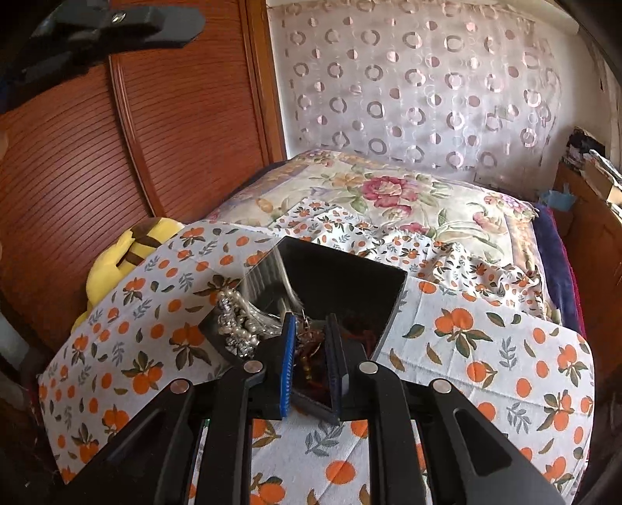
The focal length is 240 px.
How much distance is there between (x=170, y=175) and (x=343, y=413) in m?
0.979

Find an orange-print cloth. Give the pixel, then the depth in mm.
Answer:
(485,349), 174 mm

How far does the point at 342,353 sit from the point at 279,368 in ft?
0.079

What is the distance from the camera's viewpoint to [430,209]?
2.788 ft

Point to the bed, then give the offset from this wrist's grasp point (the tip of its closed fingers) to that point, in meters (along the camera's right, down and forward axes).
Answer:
[388, 186], offset (0.358, -0.377, 0.875)

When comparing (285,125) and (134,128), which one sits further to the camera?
(285,125)

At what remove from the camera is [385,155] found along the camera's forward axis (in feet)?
5.883

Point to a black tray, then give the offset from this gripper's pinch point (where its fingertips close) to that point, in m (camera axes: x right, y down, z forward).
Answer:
(342, 280), offset (0.030, -0.019, 0.093)

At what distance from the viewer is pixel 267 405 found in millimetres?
63

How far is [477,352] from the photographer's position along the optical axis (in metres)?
0.175

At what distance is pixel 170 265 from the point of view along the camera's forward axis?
1.067 feet

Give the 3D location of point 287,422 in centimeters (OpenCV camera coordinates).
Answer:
(-1.7, 12.7, 15.9)

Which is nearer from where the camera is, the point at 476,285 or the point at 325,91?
the point at 476,285

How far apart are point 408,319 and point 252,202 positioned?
78.1 centimetres

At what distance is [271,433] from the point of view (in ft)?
0.500

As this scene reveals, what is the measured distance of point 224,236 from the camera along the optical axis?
0.362 m

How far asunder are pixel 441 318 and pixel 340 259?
0.120 metres

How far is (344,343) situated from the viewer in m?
0.092

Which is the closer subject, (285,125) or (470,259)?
(470,259)

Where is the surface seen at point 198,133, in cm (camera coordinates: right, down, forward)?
(-46.4, -54.0, 82.4)
